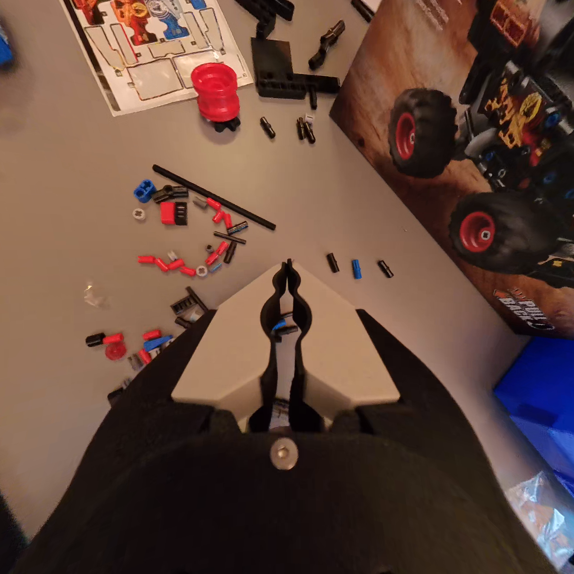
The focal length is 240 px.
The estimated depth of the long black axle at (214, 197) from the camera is 17.5 cm.
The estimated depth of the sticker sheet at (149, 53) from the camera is 17.7 cm.
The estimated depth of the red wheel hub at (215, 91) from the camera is 16.1 cm.
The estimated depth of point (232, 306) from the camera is 9.6 cm.
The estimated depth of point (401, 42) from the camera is 13.4 cm.
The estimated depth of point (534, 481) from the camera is 21.4 cm.
